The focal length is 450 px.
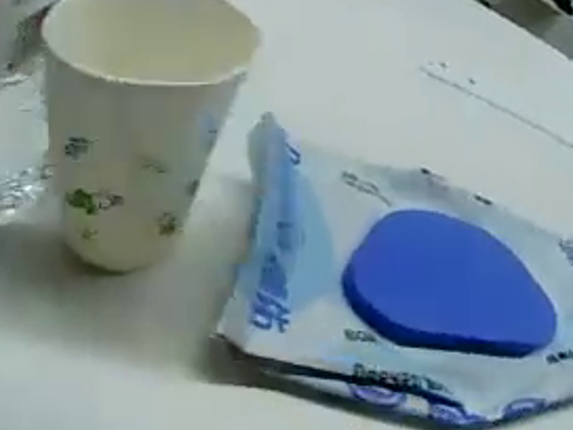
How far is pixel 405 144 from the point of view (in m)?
0.274

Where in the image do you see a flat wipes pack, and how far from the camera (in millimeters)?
[437, 298], 171 millimeters

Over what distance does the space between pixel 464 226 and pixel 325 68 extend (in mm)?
170

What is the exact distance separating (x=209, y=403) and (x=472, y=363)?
0.107 m

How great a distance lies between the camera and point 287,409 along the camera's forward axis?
0.438 ft

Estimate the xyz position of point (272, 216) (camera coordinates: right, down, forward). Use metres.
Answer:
(-0.005, 0.000, 0.160)

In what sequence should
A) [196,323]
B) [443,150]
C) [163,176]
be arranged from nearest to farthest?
1. [163,176]
2. [196,323]
3. [443,150]

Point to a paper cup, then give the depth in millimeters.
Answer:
(142, 119), 105 millimeters

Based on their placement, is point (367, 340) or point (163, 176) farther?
point (367, 340)

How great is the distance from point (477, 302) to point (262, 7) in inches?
12.62

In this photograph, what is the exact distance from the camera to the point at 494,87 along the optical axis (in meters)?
0.433

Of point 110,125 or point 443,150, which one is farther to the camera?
point 443,150

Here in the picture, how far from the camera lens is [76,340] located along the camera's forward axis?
13.2 centimetres

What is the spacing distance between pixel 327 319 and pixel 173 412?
2.46 inches

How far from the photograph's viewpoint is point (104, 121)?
104 millimetres

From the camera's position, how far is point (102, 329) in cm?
13.7

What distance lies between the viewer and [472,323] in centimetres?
16.7

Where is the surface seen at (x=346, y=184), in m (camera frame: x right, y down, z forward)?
(0.027, -0.014, 0.206)

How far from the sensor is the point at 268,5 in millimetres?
385
